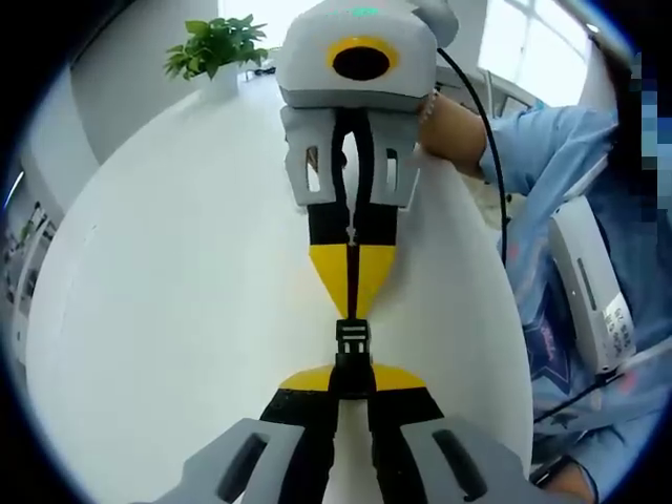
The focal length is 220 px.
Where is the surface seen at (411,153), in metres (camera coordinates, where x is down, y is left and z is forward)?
(-0.063, -0.038, 0.113)

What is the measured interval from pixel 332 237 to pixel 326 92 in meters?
0.08

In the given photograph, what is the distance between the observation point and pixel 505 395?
0.359 feet

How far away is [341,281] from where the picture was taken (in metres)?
0.13

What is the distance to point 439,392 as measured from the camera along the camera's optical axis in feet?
0.38

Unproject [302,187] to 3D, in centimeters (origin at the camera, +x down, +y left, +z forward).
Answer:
(-4.3, 2.4, 12.0)

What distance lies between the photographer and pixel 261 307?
146 mm

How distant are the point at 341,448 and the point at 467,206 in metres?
0.24

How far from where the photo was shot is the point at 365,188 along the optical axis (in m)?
0.12

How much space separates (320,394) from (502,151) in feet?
1.06

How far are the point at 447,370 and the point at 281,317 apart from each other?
11.7cm

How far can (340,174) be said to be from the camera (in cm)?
12.6

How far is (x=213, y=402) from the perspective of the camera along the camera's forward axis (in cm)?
10.7

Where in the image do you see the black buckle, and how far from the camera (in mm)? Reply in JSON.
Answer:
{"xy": [353, 341], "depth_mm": 132}

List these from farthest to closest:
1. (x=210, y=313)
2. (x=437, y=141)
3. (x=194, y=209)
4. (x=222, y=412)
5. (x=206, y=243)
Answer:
1. (x=437, y=141)
2. (x=194, y=209)
3. (x=206, y=243)
4. (x=210, y=313)
5. (x=222, y=412)

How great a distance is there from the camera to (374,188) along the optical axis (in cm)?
11.9

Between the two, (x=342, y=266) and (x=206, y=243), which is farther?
(x=206, y=243)

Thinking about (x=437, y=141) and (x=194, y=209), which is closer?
(x=194, y=209)
